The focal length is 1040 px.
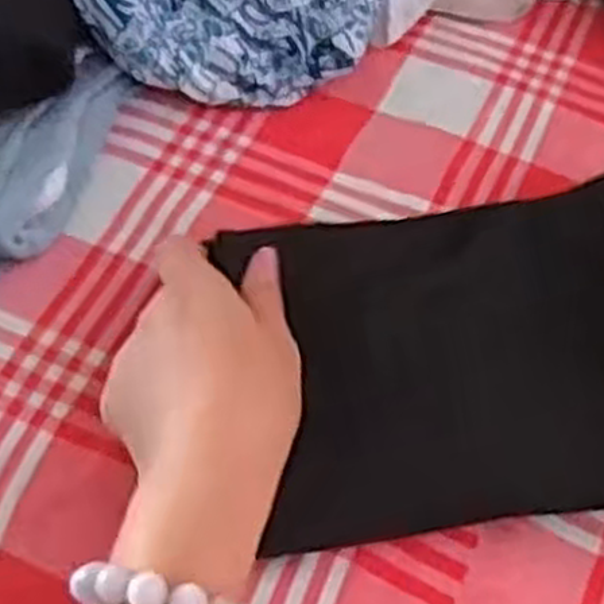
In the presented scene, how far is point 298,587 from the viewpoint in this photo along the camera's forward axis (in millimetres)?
441

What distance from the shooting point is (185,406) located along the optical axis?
418 millimetres

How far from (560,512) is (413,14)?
31.4 centimetres

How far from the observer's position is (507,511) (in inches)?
17.74

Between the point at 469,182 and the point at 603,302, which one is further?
the point at 469,182

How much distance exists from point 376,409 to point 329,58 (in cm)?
22.1

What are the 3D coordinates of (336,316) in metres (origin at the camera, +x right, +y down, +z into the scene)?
(0.016, 0.006, 0.478)

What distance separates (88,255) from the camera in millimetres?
540

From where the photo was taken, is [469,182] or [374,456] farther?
[469,182]

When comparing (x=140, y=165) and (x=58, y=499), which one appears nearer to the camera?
(x=58, y=499)

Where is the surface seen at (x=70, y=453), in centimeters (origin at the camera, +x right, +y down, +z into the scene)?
(-10.3, 6.7, 48.3)

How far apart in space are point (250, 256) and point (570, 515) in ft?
0.595

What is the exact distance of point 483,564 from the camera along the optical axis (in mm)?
434

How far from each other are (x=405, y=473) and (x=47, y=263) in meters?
0.210

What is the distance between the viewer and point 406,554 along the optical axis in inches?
17.30

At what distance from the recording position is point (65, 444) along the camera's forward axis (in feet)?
1.590

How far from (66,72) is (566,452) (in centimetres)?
32.2

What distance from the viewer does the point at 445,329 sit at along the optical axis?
478mm

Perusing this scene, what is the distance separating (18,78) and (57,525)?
232 mm

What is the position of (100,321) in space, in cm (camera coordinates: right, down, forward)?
(-9.6, 0.9, 51.2)

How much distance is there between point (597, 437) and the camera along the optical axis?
18.13 inches
